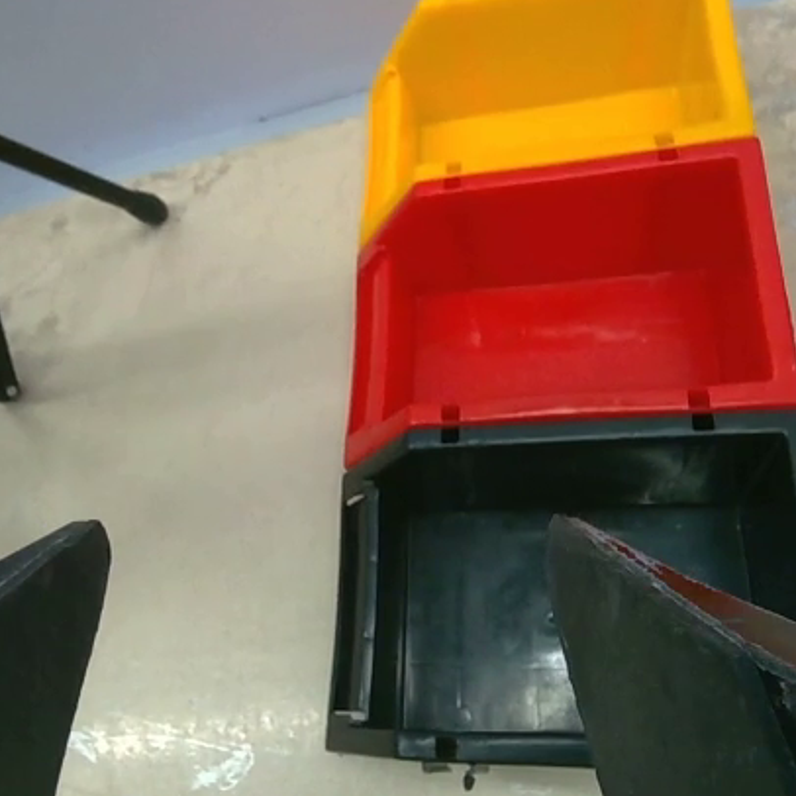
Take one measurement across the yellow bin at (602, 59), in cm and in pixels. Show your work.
Real size: about 17.5 cm
Edge pixels: (372, 126), (732, 25)
Size in the image = sqrt((732 - 372)^2 + (126 - 25)^2) = 374 px
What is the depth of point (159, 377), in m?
0.445
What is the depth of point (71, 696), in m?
0.131
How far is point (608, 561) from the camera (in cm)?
11.8
